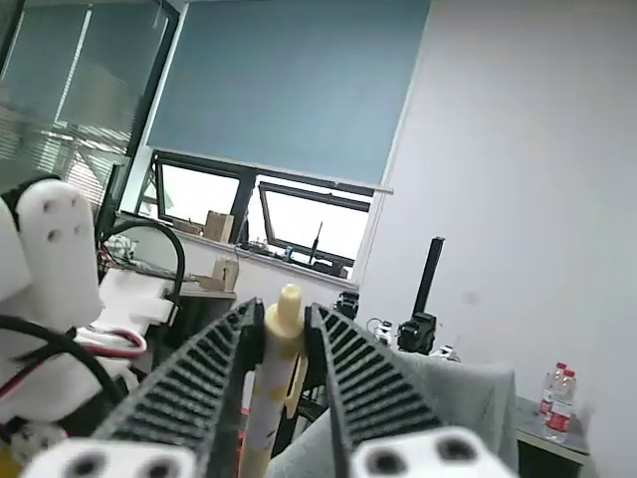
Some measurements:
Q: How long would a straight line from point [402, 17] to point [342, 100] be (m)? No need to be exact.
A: About 0.5 metres.
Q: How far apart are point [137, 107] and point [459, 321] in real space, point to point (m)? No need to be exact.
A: About 2.3 metres.
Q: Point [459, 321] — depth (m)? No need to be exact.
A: About 1.9 metres.
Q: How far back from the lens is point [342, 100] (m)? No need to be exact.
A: About 2.3 metres.
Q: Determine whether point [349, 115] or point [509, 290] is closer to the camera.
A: Point [509, 290].
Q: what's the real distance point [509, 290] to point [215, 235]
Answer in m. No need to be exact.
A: About 1.5 metres.
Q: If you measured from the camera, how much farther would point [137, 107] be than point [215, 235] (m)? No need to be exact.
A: About 0.4 metres.
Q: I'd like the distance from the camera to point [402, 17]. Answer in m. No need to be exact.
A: About 2.2 metres.
